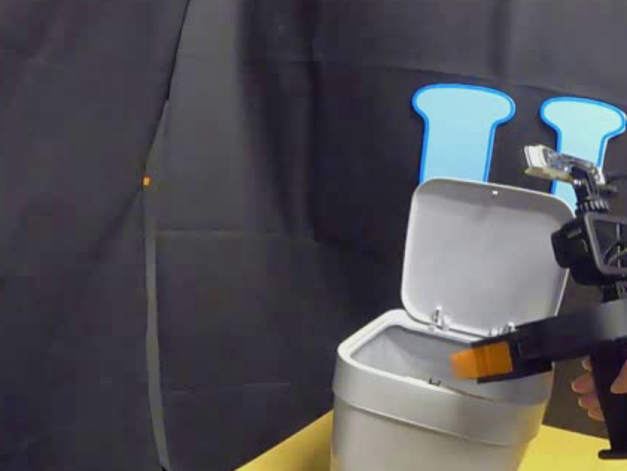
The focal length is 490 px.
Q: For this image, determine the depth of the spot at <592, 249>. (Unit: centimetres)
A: Depth: 27.9 cm.
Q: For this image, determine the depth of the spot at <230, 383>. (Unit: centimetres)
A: Depth: 97.1 cm.
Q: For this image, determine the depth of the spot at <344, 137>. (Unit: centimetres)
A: Depth: 81.2 cm.
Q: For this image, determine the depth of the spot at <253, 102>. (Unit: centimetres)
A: Depth: 85.8 cm.
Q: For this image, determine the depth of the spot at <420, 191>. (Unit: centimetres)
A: Depth: 53.6 cm.
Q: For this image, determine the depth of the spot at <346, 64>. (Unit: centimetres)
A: Depth: 77.6 cm.
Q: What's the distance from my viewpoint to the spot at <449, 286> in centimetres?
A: I'd estimate 55.1 cm.
